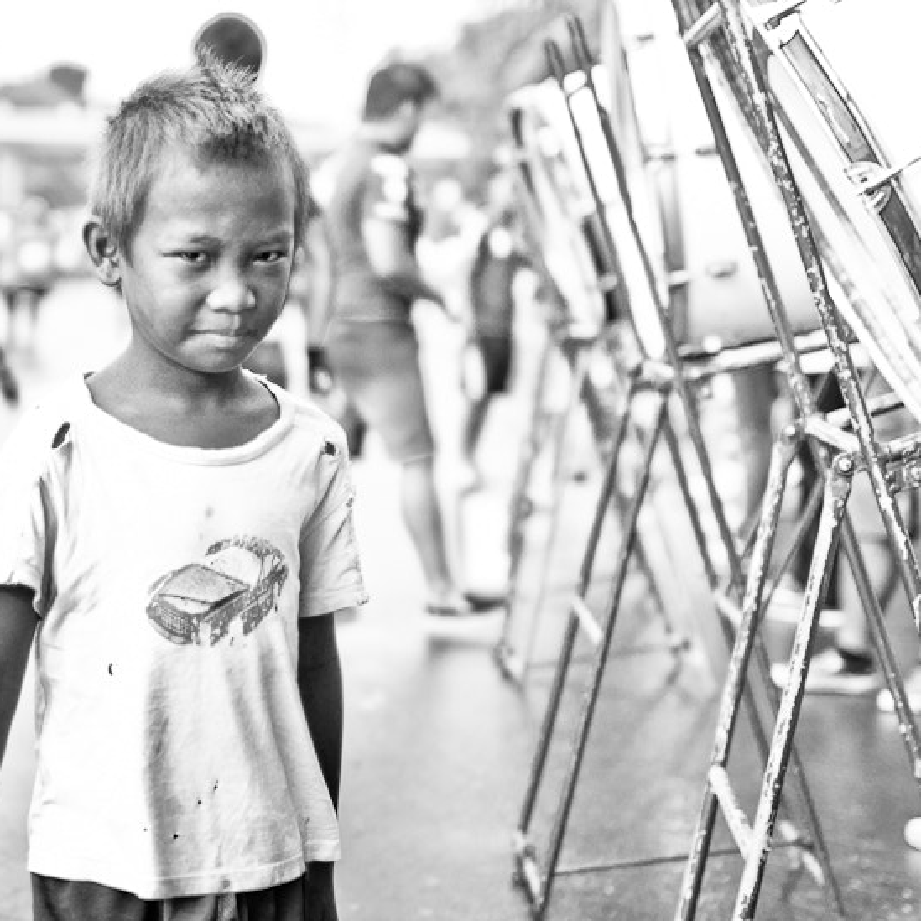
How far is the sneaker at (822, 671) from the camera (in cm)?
610.2
